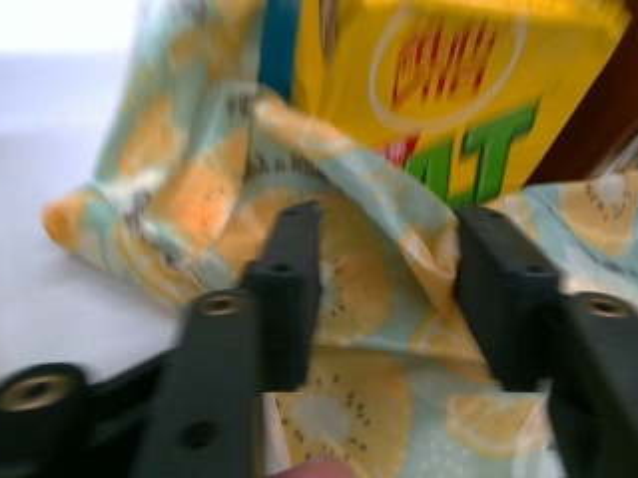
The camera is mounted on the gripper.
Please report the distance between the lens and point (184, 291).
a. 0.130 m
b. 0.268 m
a
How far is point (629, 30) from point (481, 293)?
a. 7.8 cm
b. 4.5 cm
a
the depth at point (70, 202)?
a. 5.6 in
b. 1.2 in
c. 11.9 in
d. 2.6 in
a
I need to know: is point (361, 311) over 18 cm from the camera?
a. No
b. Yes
a
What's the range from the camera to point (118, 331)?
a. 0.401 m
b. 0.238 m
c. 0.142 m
c
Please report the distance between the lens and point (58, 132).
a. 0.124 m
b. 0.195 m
b
